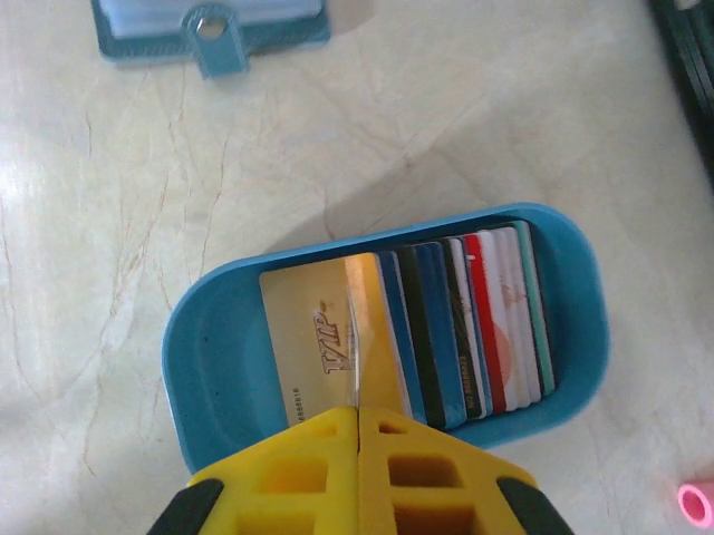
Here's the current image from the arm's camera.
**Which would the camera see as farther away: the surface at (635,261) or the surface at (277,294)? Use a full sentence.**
Ranking the surface at (635,261) and the surface at (277,294) by depth, the farther comes out as the surface at (635,261).

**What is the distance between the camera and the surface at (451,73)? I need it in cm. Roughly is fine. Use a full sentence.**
The z-distance from the camera to the surface at (451,73) is 23 cm.

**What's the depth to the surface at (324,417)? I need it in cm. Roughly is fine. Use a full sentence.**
The image puts the surface at (324,417) at a depth of 9 cm.

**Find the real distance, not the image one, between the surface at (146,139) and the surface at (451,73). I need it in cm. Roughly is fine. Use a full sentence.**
A string stretched from the surface at (146,139) to the surface at (451,73) would measure 16 cm.

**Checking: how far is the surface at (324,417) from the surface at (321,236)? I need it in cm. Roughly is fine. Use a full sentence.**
From the surface at (324,417) to the surface at (321,236) it is 14 cm.

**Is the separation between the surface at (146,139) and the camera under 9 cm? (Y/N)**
N

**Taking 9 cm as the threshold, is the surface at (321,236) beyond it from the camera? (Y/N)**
Y

